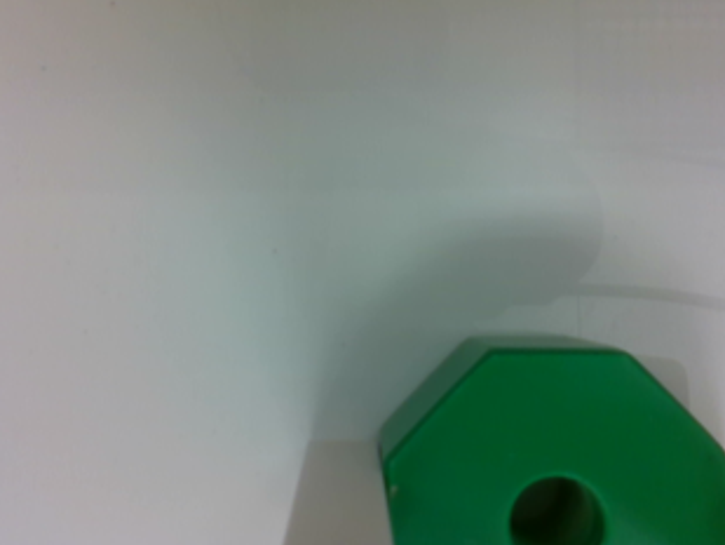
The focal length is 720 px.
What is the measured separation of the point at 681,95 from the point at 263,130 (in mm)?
88

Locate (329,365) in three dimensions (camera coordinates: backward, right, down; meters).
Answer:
(-0.151, -0.007, 0.020)

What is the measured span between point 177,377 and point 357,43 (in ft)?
0.26

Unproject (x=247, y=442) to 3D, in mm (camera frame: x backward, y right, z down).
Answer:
(-151, -24, 36)

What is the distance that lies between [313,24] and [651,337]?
0.318 ft

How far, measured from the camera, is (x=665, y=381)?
153 millimetres

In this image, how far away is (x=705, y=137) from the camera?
0.15m

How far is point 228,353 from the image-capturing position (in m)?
0.15

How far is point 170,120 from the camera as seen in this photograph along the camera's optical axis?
0.493 feet

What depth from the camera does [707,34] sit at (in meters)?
0.15

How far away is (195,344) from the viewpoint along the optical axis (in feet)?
0.49

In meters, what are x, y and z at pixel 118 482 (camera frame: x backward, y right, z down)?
(-0.150, -0.051, 0.044)

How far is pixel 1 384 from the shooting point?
150 mm

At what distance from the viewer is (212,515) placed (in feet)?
0.49

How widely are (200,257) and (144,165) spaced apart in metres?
0.02

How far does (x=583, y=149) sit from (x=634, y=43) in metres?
0.03

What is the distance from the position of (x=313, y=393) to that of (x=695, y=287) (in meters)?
0.08

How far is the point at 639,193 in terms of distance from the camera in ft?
0.50
